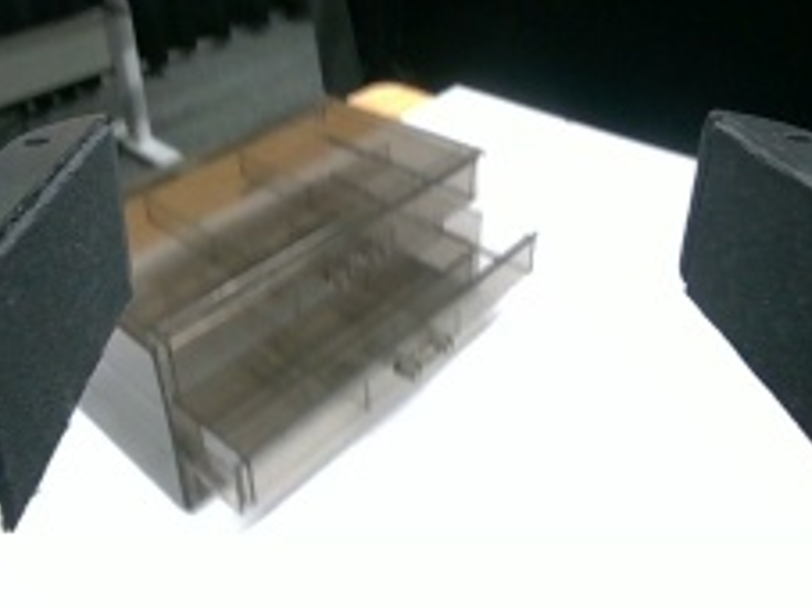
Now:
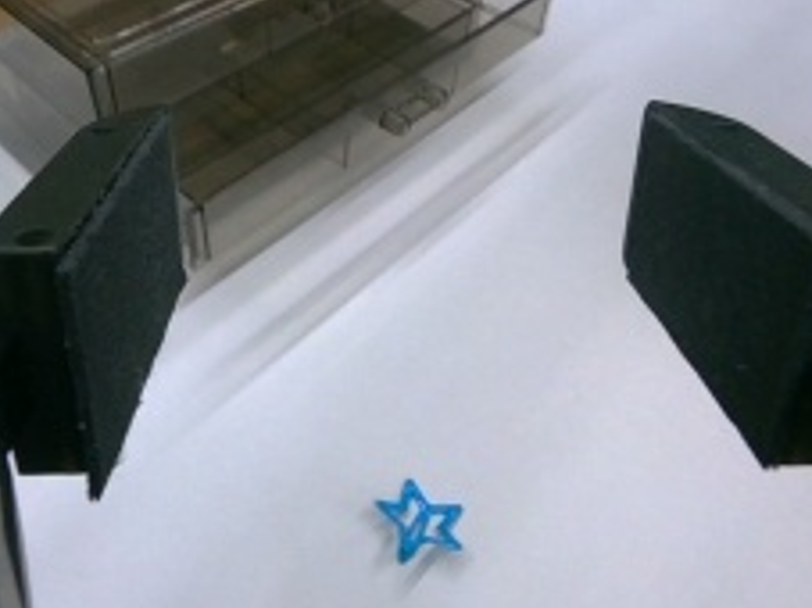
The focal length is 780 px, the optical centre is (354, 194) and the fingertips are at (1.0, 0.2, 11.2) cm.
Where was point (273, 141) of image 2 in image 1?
[308, 391]
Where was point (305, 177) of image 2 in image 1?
[333, 418]
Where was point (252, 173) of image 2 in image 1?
[291, 424]
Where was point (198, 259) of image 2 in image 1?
[245, 503]
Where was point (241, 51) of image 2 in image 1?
[275, 313]
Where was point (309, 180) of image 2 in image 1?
[337, 422]
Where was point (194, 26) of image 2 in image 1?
[238, 307]
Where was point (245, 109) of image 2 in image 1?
[280, 357]
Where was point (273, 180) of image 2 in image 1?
[307, 423]
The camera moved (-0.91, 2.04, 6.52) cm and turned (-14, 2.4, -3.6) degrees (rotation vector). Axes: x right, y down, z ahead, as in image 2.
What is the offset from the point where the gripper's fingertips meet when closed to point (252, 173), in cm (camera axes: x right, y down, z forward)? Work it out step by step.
In image 1: (291, 424)
Lens distortion: small
Without the rotation = (291, 424) rotated by (14, -2.4, 3.6) degrees = (253, 223)
Shift in y = 223 − 173 = 50 px
Pixels from centre = 223 − 194 = 29 px
Depth = (focal length × move down − pixels from centre × move ahead) / shift = (780 × 2.04 − 29 × 6.52) / 50 = (1591.2 − 189.08) / 50 = 1402.12 / 50 = 28.0 cm
Right of the camera = (x − centre x) × depth / focal length = (252 − 354) × 28.0 / 780 = -3.7 cm
Down from the camera = (y − centre y) × depth / focal length = (173 − 194) × 28.0 / 780 = -0.8 cm
From the fingertips = (right, down, depth) − fingertips = (-3.7, -0.8, 28.0) − (1.0, 0.2, 11.2) = (-4.7, -1.0, 16.8) cm
If I closed now, would that point be between the fingertips? no
